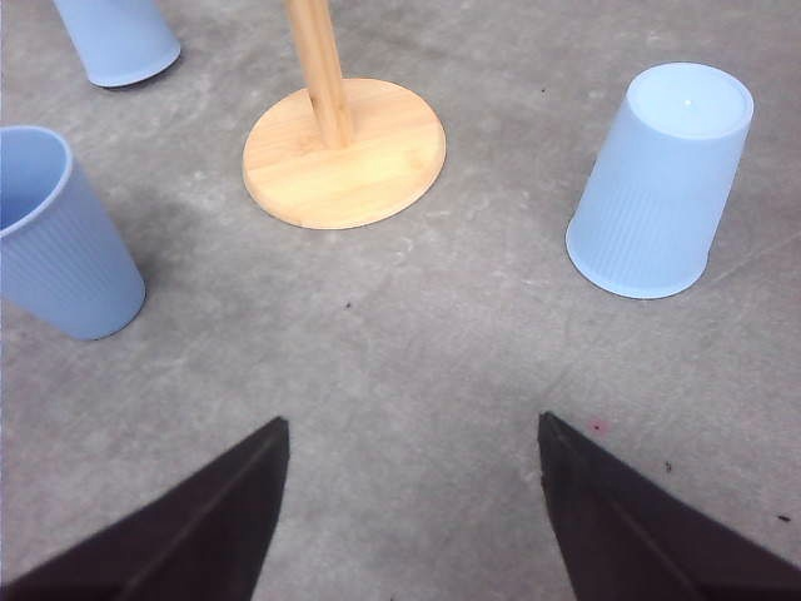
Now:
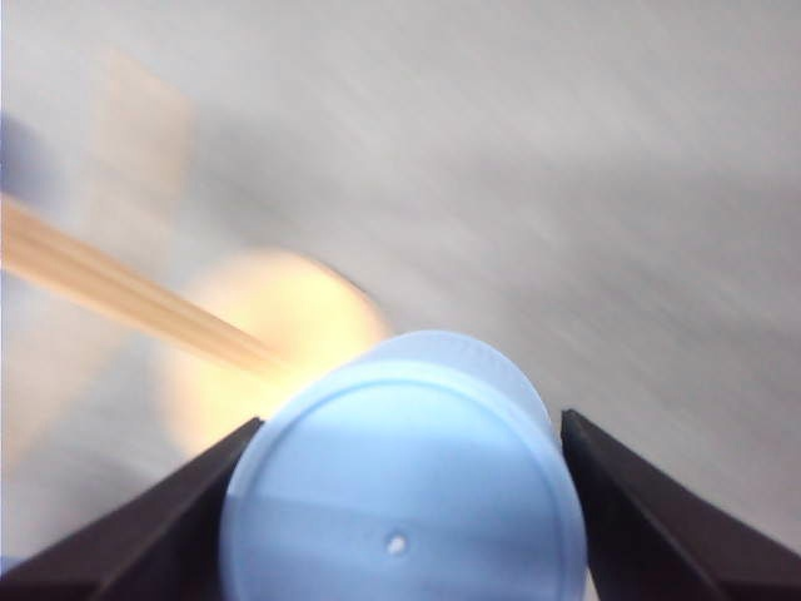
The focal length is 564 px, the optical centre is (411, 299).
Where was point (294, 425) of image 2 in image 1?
moved
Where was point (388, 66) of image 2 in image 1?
out of view
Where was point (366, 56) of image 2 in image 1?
out of view
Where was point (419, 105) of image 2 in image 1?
out of view
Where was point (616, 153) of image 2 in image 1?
[649, 49]
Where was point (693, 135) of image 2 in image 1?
[708, 49]
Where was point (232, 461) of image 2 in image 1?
on the gripper
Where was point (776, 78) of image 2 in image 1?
[769, 30]
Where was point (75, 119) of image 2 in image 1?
out of view
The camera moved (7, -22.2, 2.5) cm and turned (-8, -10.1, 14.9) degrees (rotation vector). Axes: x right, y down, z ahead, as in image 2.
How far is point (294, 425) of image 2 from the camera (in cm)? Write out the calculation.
Same point in image 1: it moved, so can't triangulate
Depth by eye ~ 9.2 cm
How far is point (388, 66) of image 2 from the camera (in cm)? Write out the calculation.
Same point in image 1: out of view, so can't triangulate
Depth by eye ~ 46.9 cm
